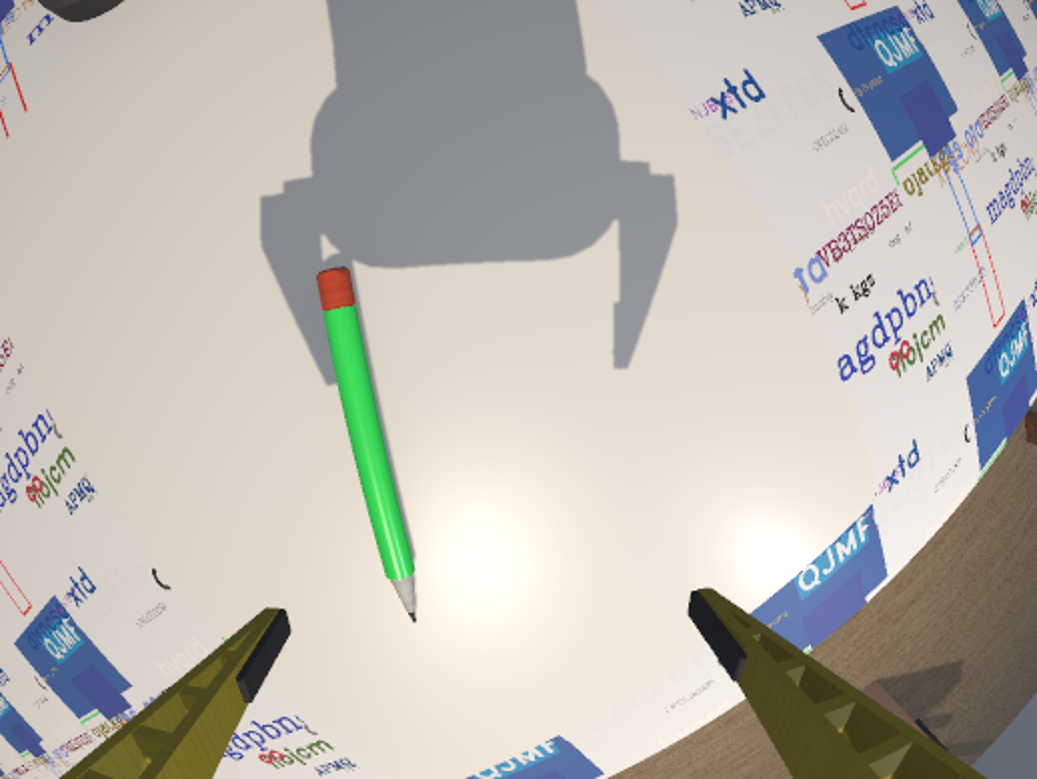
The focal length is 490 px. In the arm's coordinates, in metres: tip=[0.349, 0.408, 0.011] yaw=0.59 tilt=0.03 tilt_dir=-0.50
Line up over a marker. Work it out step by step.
Marker: pixel (365, 429)
Where the gripper would land: (481, 493)
Offset right in the picture ≈ -0.036 m
Offset up in the picture ≈ 0.028 m
Picture right, in the arm's axes = (cos(yaw), sin(yaw)) = (cos(0.59), sin(0.59)) = (0.831, 0.556)
Picture up, in the arm's axes = (-sin(yaw), cos(yaw)) = (-0.556, 0.831)
Move = offset right × picture right + offset up × picture up = -0.036 × (0.831, 0.556) + 0.028 × (-0.556, 0.831) = (-0.045, 0.003) m
Target = tip + move = (0.349, 0.408) + (-0.045, 0.003) = (0.304, 0.411) m
Distance to move = √((-0.045)² + 0.003²) = 0.045 m
Lined up before the move (within 0.02 m)? 0.045 ≥ 0.02, so no
